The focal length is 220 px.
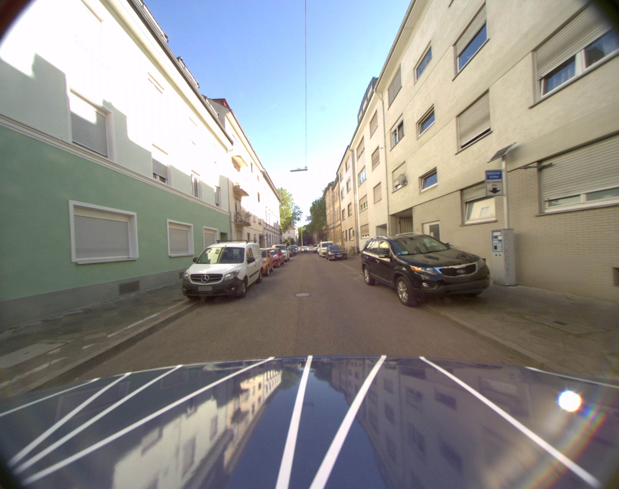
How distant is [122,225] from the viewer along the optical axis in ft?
24.4

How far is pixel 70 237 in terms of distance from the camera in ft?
18.6

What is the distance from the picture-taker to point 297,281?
998 centimetres

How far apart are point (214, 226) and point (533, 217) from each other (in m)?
15.0

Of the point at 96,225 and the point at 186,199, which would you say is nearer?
the point at 96,225

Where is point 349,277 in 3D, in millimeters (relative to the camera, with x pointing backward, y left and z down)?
(-10766, -1932, 1525)

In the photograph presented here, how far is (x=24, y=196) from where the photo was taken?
474 centimetres

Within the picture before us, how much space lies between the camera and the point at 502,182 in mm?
6105

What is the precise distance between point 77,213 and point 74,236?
2.09ft

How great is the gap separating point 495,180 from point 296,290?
695 cm

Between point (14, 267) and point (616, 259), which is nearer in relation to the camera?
point (616, 259)

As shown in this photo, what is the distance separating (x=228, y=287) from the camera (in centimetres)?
609

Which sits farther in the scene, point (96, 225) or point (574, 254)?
point (96, 225)

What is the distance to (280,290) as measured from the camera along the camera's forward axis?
819 centimetres

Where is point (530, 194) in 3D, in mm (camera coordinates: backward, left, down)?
(-5691, -5762, -1368)

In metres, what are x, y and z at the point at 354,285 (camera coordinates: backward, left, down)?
(-8.71, -1.78, 1.56)

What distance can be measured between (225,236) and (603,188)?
17589 millimetres

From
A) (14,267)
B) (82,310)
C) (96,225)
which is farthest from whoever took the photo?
(96,225)

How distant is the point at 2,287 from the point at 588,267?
39.5 feet

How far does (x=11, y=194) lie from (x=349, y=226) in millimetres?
26250

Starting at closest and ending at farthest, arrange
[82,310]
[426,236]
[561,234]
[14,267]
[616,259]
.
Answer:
[616,259], [14,267], [561,234], [82,310], [426,236]

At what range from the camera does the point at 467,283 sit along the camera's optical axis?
15.0 feet

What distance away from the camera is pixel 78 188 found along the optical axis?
5.90m
